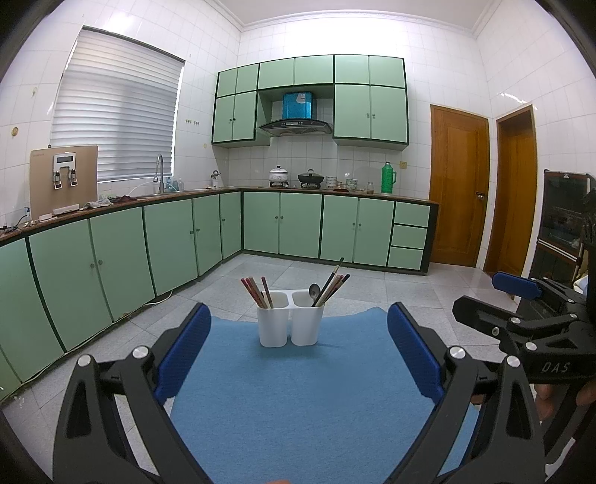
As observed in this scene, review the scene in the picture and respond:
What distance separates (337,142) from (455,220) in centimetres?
179.3

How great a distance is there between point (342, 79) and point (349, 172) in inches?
45.82

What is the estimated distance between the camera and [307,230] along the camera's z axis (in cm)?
247.0

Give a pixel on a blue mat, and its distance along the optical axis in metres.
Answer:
(298, 401), 0.357 metres

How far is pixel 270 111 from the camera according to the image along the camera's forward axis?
106.91 inches

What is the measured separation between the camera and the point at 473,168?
220.0 centimetres

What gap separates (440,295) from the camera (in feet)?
5.82

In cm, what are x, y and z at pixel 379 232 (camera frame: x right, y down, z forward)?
(81.6, -12.5, 223.9)

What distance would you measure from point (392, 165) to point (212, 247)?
226.1 cm

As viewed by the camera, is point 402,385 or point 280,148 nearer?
point 402,385

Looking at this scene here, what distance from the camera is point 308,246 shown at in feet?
8.24

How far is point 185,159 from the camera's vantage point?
2.25 meters

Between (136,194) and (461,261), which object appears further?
(461,261)

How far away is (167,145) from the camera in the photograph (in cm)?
194.2

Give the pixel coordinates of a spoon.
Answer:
[315,290]

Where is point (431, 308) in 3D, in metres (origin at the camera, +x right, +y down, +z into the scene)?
(1.070, 0.517, 1.589)

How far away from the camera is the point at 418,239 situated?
213.4 centimetres

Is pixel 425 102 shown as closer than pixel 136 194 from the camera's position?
No

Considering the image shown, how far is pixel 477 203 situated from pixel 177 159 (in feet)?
12.08
